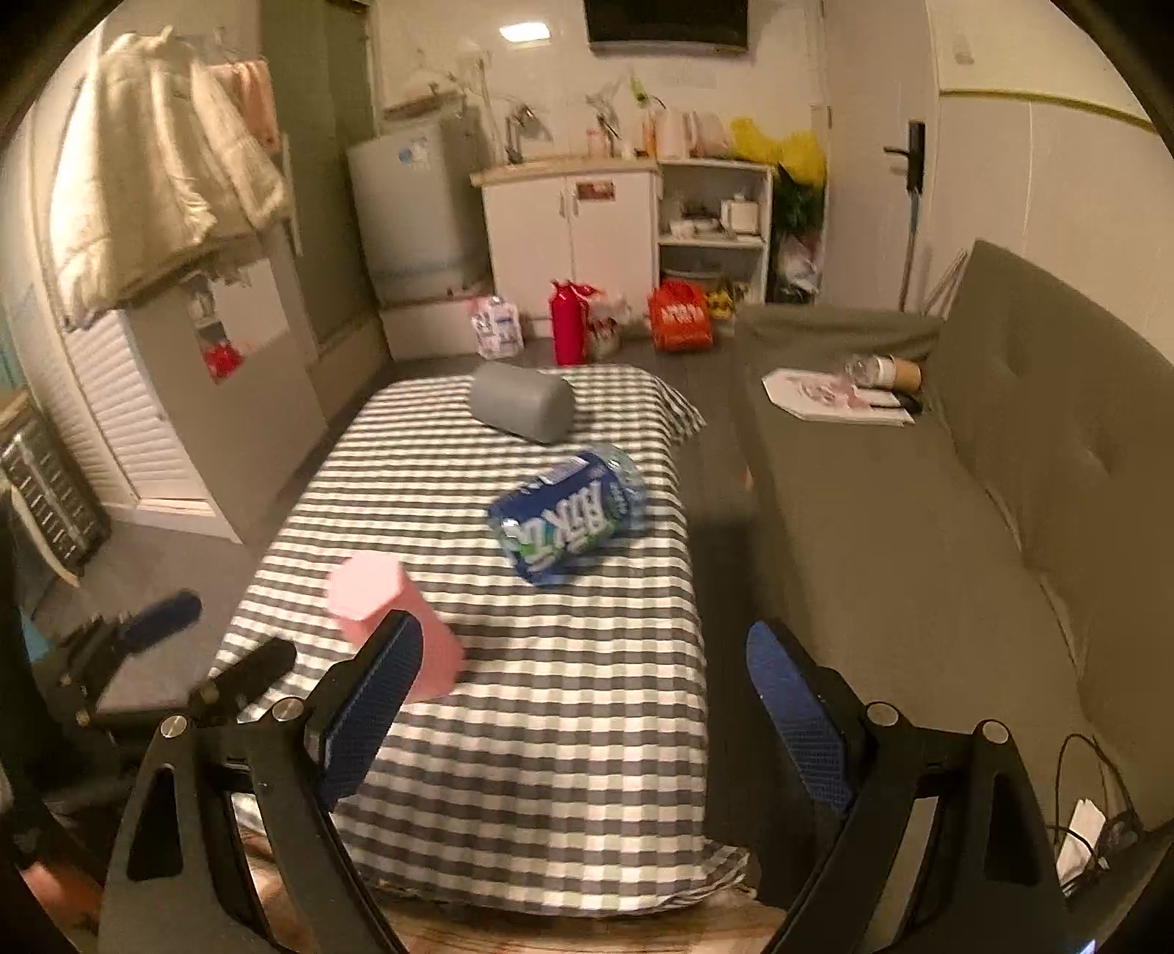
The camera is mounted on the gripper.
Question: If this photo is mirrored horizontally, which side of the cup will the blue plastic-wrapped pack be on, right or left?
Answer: Left

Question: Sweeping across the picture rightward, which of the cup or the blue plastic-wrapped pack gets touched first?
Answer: The cup

